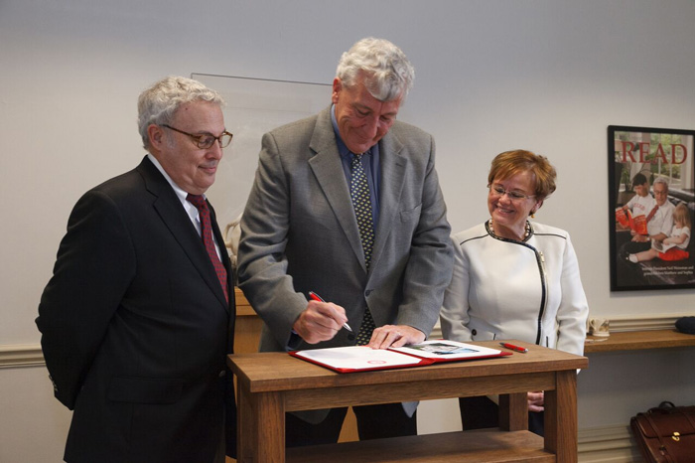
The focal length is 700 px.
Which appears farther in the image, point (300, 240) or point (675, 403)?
point (675, 403)

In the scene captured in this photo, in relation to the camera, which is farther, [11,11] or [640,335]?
[640,335]

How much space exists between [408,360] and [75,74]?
8.49 ft

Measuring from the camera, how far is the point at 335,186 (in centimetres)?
192

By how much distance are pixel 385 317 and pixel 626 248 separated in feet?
9.65

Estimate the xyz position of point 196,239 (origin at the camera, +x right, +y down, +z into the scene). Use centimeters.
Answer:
(-39, 2, 179)

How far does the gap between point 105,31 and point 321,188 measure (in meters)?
2.06

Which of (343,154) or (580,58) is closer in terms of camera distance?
(343,154)

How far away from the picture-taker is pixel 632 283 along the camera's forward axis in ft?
14.4

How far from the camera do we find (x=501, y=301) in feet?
7.88

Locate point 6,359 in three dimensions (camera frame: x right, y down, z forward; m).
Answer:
(-1.63, 0.61, 3.31)

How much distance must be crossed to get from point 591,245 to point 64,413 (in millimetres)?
3163

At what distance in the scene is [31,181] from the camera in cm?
334

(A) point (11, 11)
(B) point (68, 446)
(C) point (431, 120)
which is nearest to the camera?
(B) point (68, 446)

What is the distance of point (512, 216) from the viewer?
2.54 m

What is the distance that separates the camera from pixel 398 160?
6.61 feet

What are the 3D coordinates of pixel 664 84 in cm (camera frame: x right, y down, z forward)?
(206, -95, 452)

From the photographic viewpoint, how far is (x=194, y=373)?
5.69ft

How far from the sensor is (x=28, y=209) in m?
3.34

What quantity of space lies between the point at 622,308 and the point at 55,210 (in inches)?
133

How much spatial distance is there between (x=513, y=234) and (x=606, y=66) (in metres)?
2.35

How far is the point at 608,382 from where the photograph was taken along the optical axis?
14.6ft

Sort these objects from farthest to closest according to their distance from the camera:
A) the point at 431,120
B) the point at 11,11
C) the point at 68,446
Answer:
the point at 431,120 > the point at 11,11 > the point at 68,446
